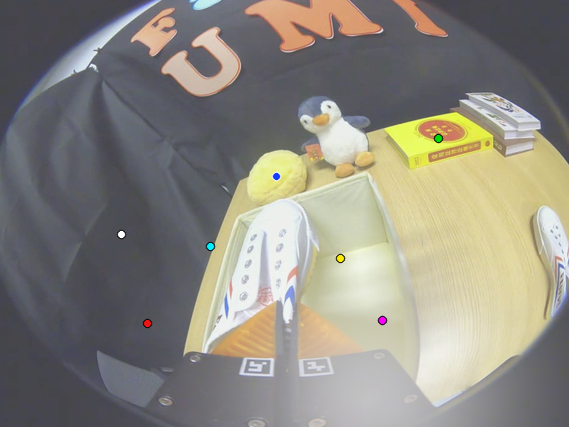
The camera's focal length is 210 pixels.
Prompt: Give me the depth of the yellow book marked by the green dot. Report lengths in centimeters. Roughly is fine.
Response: 36 centimeters

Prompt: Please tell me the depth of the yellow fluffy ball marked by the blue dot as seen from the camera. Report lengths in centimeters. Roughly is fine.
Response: 47 centimeters

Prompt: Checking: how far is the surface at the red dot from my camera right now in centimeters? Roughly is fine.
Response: 61 centimeters

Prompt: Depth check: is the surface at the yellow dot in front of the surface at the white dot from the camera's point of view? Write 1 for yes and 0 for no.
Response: 1

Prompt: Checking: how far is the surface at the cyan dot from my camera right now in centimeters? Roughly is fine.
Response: 102 centimeters

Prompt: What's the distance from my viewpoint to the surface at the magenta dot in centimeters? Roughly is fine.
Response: 23 centimeters

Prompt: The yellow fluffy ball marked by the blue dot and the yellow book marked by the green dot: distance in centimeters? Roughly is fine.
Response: 41 centimeters

